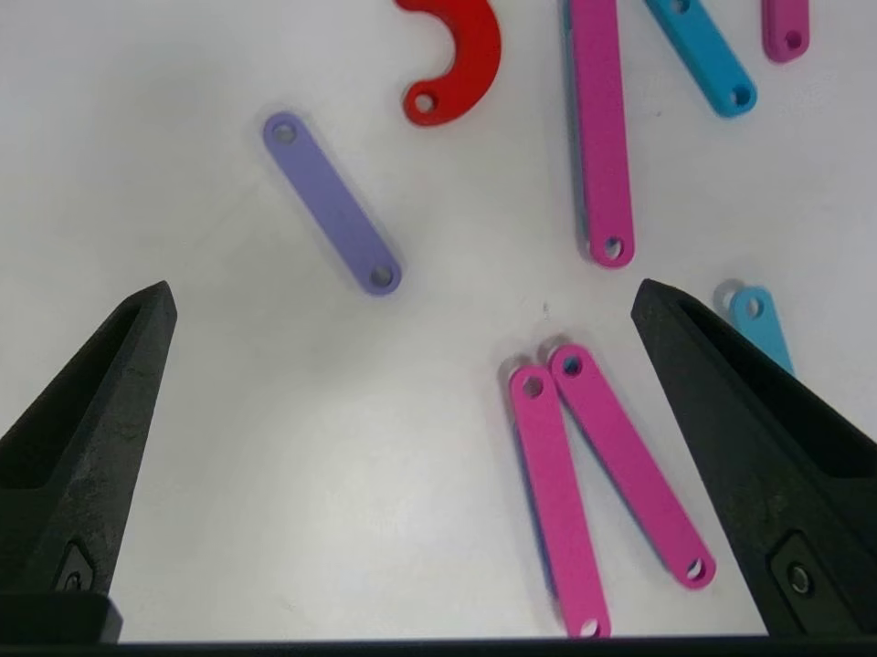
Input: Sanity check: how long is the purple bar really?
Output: approx. 88 millimeters
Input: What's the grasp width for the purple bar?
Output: approx. 19 millimeters
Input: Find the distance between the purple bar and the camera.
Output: approx. 245 millimeters
